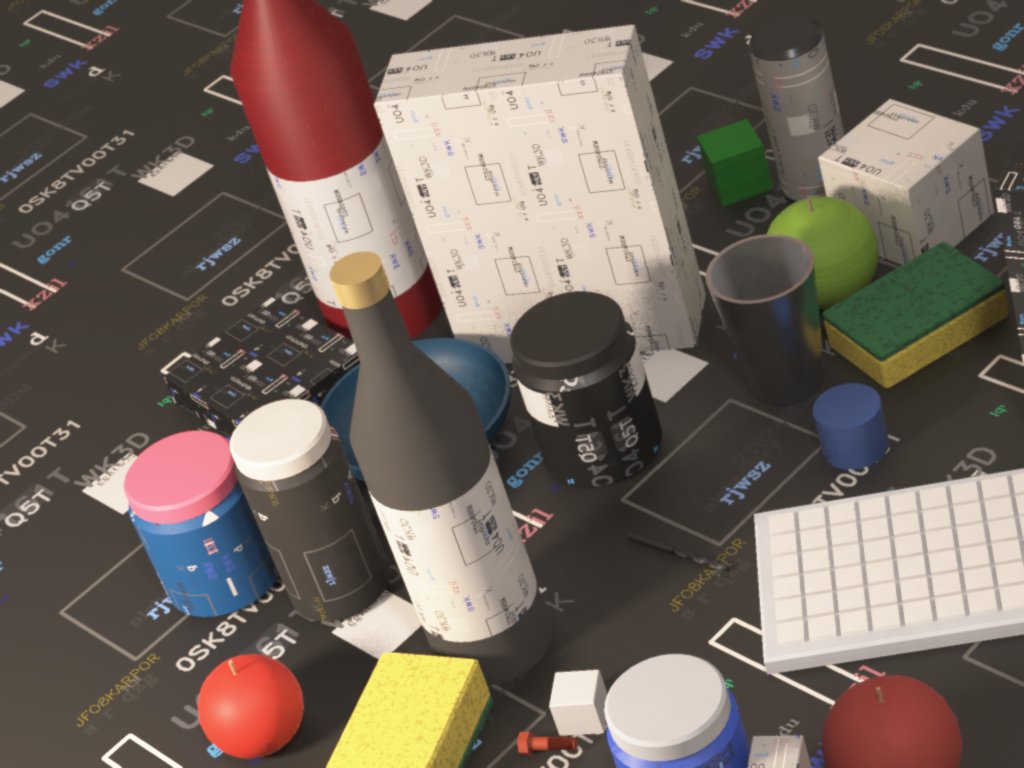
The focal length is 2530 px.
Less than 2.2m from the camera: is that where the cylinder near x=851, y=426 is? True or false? True
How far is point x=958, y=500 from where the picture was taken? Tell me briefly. Approximately 1.56m.
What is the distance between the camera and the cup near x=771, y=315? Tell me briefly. 1.63m.
